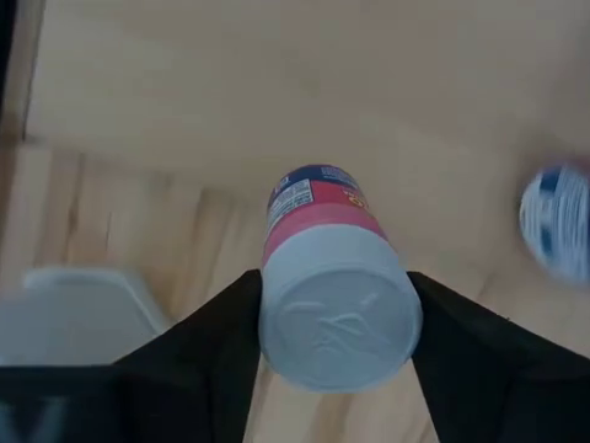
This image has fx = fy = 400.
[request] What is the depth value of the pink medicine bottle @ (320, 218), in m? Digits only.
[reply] 0.100
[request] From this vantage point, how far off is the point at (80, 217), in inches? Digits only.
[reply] 12.1
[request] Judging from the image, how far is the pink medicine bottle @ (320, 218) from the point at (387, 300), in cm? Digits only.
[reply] 2.8
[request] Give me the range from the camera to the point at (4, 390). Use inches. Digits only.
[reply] 1.3
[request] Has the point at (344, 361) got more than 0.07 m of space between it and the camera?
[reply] Yep
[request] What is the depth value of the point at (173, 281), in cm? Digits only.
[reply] 31.5
